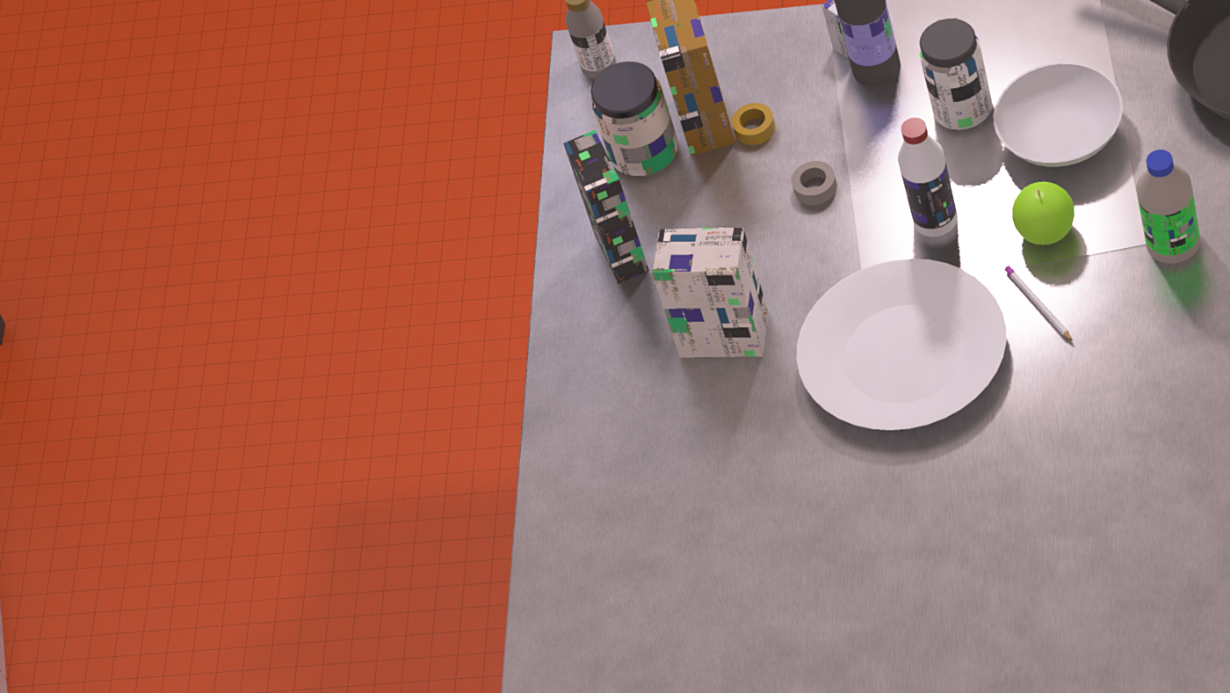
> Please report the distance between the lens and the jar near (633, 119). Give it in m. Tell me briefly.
About 5.09 metres.
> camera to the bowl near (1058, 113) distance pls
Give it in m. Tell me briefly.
Roughly 5.09 metres from the viewpoint.
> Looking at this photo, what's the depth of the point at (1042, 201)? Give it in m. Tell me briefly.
It's about 4.94 metres away.
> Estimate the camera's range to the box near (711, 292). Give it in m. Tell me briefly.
I'd estimate 4.88 metres.
